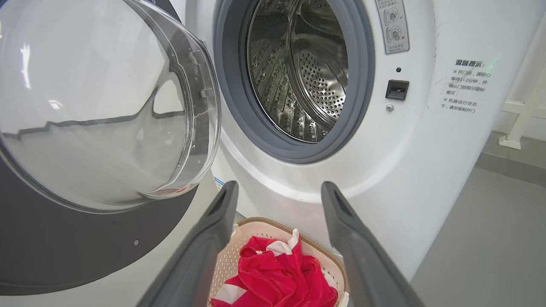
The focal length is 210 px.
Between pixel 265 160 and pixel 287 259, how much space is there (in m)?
0.222

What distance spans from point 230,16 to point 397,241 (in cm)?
48.2

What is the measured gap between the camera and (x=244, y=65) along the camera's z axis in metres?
0.491

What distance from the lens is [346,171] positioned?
351mm

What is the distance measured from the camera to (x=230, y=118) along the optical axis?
520mm

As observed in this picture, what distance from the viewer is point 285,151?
43.7 centimetres

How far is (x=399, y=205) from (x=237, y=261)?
0.398 metres

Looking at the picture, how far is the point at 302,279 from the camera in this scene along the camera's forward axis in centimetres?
41.6

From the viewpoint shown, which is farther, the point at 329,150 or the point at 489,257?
the point at 489,257

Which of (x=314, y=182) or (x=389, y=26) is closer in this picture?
(x=389, y=26)

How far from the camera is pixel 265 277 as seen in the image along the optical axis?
42.4 centimetres

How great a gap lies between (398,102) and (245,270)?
411mm

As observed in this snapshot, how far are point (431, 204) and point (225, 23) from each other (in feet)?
1.461

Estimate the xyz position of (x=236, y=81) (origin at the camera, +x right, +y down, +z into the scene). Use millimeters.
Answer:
(-80, -165, 484)

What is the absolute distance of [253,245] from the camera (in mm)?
522

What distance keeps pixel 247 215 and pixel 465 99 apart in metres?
0.579

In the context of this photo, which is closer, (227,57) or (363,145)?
(363,145)

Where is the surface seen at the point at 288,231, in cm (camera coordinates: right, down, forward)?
(4.1, 18.1, 48.0)

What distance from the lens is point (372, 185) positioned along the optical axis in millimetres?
306

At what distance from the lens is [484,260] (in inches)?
19.86

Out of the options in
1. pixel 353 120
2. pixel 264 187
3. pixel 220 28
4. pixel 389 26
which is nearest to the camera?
pixel 389 26

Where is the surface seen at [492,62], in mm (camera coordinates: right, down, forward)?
(193, -79, 171)

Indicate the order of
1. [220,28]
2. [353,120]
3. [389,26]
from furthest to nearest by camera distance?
1. [220,28]
2. [353,120]
3. [389,26]
